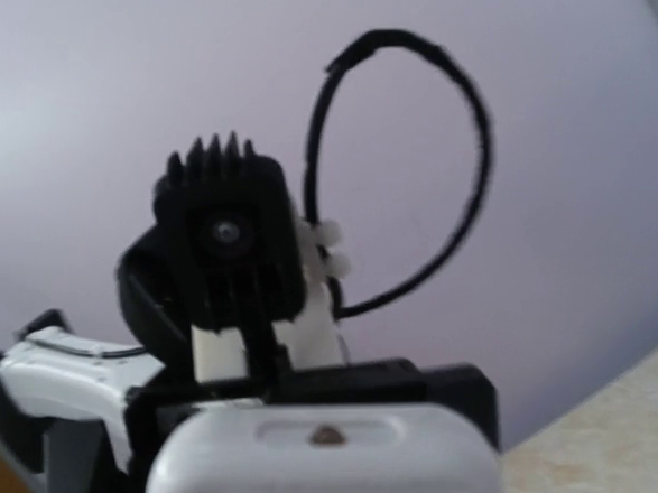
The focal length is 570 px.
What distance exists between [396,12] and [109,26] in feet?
1.086

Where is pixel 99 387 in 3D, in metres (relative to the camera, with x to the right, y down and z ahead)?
(-0.143, 0.088, 0.337)

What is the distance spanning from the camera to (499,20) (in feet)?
2.041

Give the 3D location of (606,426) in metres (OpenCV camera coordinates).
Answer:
(0.314, 0.203, 0.595)

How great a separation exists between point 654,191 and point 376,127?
358 millimetres

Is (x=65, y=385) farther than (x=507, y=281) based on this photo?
No

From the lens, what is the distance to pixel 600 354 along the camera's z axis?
2.257 feet

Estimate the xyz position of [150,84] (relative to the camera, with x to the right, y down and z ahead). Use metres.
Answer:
(-0.204, -0.186, 0.625)

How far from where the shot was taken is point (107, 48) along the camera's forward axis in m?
0.616

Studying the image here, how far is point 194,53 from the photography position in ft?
2.032

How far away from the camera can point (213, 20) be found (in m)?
0.613

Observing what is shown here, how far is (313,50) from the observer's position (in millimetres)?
622

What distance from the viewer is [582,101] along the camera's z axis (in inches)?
25.15

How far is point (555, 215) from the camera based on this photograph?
2.164ft

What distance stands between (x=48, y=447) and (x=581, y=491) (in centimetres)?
54.8

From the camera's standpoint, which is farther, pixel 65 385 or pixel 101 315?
pixel 101 315

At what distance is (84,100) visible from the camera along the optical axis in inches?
24.63

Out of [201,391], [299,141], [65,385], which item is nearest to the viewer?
[201,391]

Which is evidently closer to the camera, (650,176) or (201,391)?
(201,391)

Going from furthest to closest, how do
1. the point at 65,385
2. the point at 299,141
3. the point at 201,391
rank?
the point at 299,141 → the point at 65,385 → the point at 201,391

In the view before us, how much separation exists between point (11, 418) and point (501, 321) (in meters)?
0.538

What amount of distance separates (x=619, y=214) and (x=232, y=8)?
521 mm

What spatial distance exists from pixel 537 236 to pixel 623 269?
127 mm
